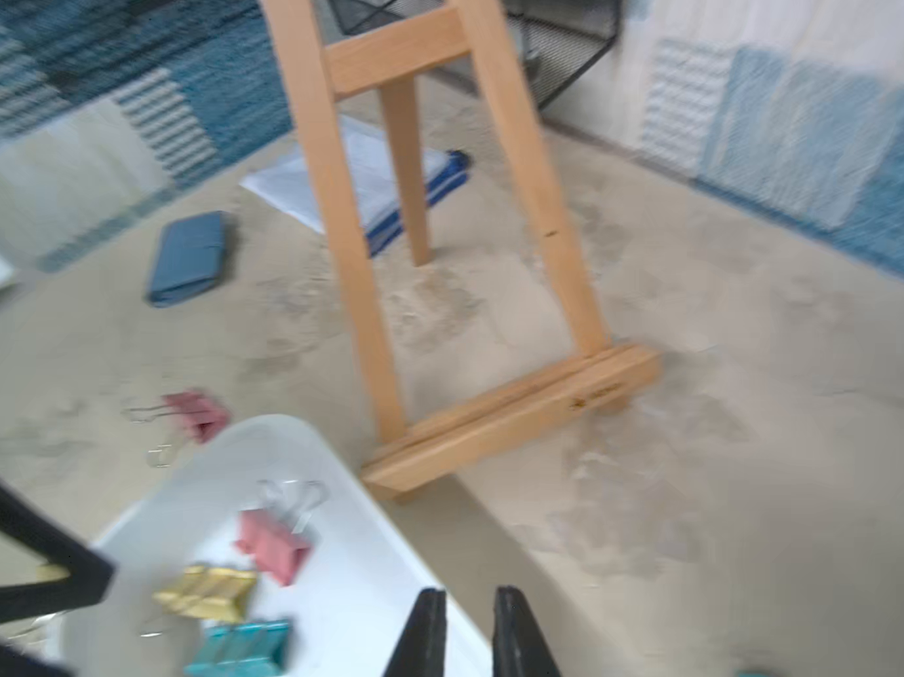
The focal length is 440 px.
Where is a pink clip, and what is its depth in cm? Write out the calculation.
Pixel: (277, 550)
Edge pixels: (240, 524), (299, 568)
Span in the image = sqrt((299 - 240)**2 + (568 - 524)**2) = 74 px
Actual span ~ 5.0 cm
Distance from the camera = focal length * actual span / span in the image = 440 * 5.0 / 74 = 29.7 cm
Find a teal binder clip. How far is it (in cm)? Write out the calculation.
Pixel: (242, 651)
Edge pixels: (195, 657), (286, 646)
Span in the image = sqrt((286 - 195)**2 + (657 - 646)**2) = 92 px
Actual span ~ 5.3 cm
Distance from the camera = focal length * actual span / span in the image = 440 * 5.3 / 92 = 25.3 cm
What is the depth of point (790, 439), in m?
0.289
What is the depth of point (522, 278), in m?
0.400
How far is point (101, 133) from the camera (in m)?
0.530
